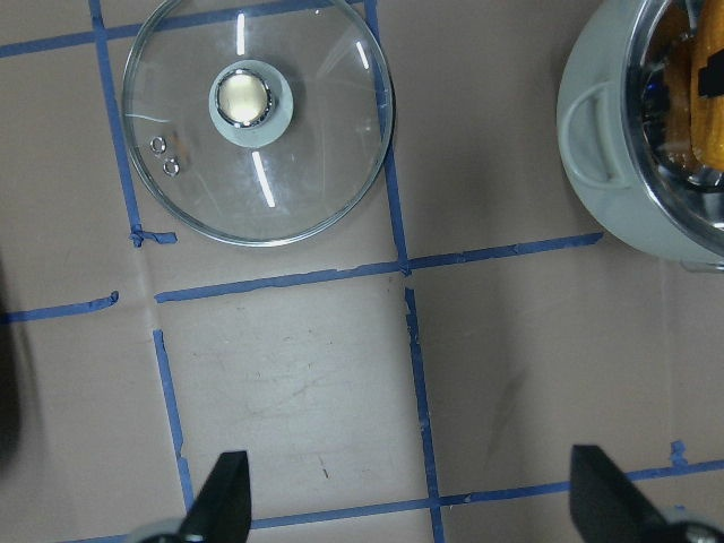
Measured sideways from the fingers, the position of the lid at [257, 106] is 3.8 in left.
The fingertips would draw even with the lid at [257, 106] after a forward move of 10.4 in.
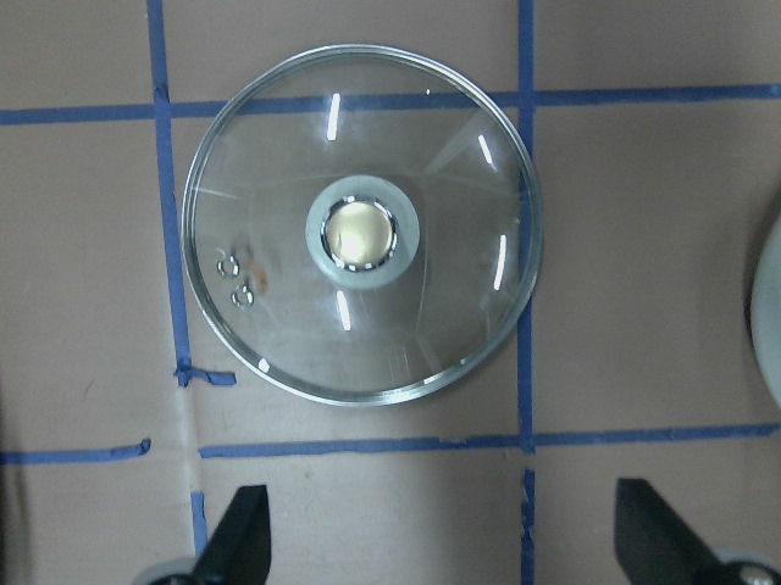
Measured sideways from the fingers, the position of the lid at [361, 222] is 1.2 in left.
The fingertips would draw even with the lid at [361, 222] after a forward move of 6.7 in.
